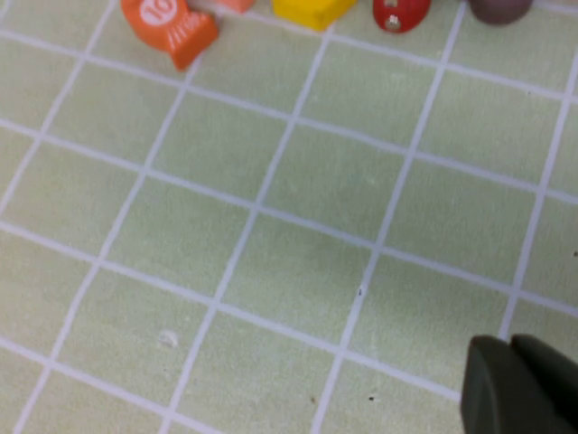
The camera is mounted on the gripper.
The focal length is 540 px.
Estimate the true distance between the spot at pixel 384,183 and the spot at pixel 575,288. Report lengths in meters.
Roughly 0.078 m.

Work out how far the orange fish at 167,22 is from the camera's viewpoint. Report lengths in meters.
Roughly 0.229 m.

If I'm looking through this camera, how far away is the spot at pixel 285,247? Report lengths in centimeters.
Roughly 21.1 cm.

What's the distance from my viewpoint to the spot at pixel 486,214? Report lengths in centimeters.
Roughly 20.8 cm.

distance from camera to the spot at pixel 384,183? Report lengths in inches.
Roughly 8.5 in.

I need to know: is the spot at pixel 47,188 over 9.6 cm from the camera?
Yes.

